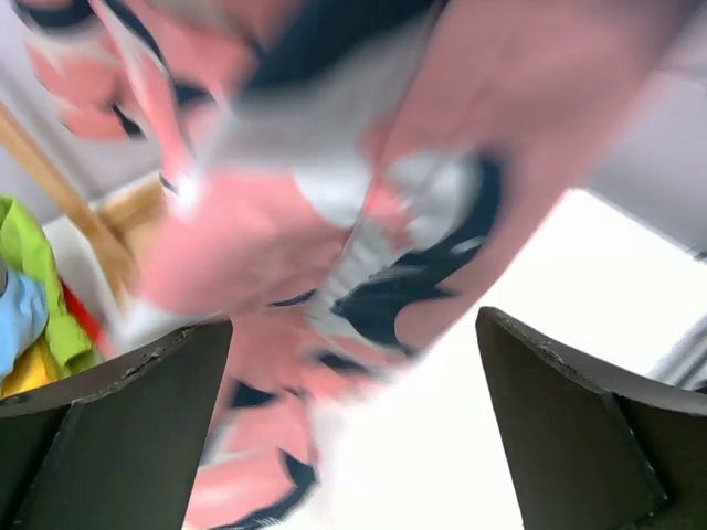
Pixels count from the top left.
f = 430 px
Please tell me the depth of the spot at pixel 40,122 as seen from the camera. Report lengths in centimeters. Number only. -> 57.3
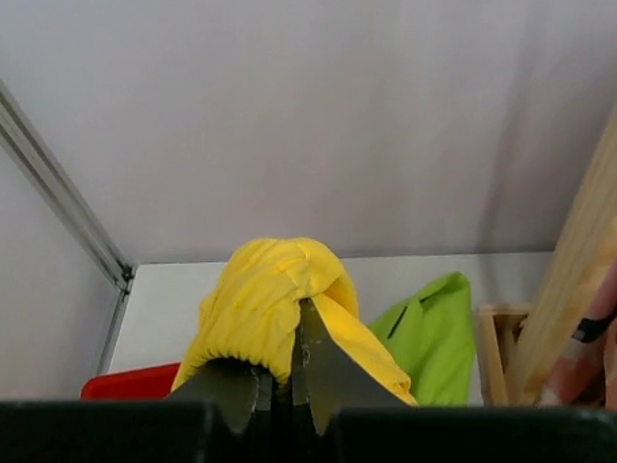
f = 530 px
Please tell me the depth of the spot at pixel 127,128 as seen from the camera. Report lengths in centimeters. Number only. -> 61.0
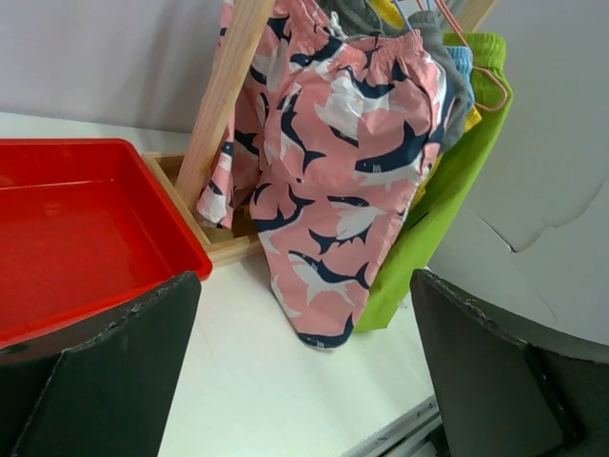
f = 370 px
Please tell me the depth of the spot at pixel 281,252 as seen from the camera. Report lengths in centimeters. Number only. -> 57.3
